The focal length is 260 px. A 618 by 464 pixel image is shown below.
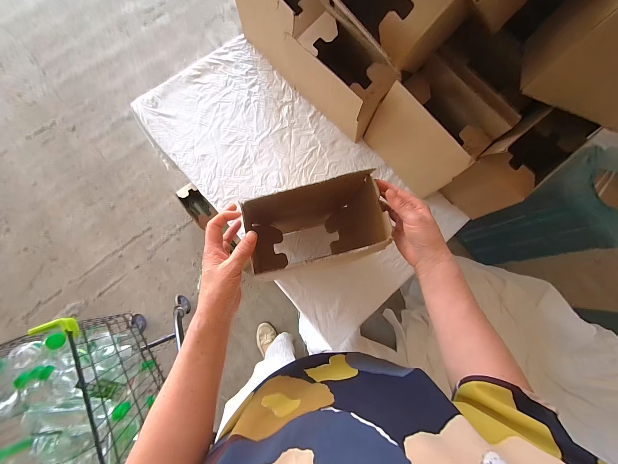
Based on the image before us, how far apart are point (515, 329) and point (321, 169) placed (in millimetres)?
840

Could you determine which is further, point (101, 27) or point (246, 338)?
point (101, 27)

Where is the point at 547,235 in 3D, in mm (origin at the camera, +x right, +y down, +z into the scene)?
(946, 16, 1044)

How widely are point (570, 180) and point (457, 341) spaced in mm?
1029

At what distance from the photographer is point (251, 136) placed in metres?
0.715

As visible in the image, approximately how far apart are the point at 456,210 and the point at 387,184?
38.3 cm

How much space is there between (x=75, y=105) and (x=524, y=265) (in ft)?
8.751

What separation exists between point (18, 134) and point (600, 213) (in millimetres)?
2625

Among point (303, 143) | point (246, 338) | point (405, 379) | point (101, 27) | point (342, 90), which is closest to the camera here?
point (405, 379)

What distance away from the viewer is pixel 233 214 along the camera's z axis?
1.251 feet

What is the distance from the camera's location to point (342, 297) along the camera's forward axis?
63.6 centimetres

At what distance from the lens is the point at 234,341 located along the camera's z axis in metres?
1.275

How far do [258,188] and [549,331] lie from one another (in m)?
0.972

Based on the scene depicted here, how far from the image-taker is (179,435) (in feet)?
0.931

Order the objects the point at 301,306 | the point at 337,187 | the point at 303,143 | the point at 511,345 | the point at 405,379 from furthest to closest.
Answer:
the point at 511,345, the point at 303,143, the point at 301,306, the point at 337,187, the point at 405,379

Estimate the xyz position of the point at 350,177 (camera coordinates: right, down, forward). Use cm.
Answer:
(7.2, -9.3, 45.0)

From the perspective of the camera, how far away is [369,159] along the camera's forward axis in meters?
0.729

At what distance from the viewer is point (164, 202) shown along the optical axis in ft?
4.605

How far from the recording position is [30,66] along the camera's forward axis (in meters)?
1.458

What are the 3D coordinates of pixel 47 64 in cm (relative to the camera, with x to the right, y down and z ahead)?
(-145.6, -92.9, 146.3)

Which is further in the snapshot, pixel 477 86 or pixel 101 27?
pixel 101 27

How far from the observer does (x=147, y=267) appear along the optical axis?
4.337ft

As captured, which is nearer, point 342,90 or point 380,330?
point 342,90
